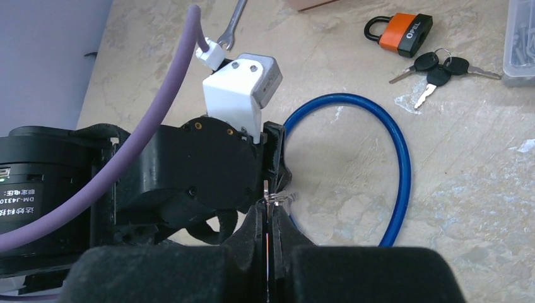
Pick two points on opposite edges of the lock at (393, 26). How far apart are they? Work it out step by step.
Actual span ≈ 7.1 cm
Edge pixels: (372, 18), (425, 39)
Span in the image = √((425 − 372)² + (39 − 18)²) = 57 px
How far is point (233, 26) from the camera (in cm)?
47.4
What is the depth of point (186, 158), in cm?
13.9
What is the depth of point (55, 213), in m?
0.119
